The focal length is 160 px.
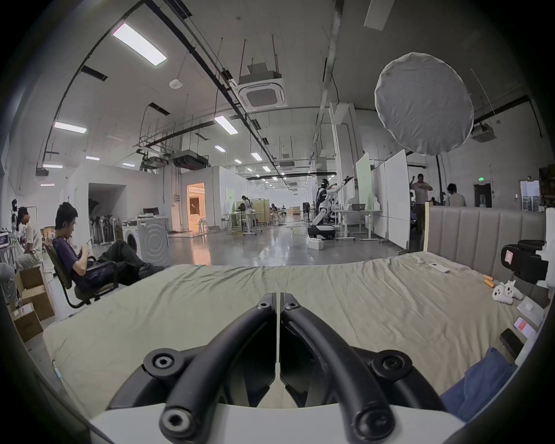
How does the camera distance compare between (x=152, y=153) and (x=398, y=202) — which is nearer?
(x=398, y=202)

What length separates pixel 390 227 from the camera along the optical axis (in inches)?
116.46

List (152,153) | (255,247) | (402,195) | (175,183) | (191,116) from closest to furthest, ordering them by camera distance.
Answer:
(402,195) → (255,247) → (191,116) → (152,153) → (175,183)

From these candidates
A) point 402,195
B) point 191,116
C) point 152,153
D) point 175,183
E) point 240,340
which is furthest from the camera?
point 175,183

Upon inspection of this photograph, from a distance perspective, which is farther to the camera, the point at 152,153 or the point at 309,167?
the point at 309,167

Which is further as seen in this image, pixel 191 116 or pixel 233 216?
pixel 233 216

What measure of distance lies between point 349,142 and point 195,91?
5778 mm

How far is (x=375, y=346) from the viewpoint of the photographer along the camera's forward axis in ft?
1.019

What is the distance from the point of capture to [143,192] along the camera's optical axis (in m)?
5.542

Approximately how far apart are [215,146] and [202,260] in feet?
20.577

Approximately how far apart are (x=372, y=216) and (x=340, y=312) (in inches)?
169.10

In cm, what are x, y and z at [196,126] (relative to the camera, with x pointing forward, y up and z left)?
(423.8, 307.1, 258.9)

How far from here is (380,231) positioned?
351.7cm

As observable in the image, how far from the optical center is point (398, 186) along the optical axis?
8.159ft

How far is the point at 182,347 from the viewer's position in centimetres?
33.4

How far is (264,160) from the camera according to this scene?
26.083ft

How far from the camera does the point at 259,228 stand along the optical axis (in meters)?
6.701

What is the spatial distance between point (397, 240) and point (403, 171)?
1322 mm

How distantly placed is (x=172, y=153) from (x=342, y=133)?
727.7cm

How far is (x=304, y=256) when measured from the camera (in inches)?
113.40

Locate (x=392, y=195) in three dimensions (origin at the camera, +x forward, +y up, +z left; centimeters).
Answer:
(276.3, 54.9, -231.2)

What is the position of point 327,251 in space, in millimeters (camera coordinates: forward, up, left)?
(3002, -551, -939)

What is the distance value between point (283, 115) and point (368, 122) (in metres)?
3.703
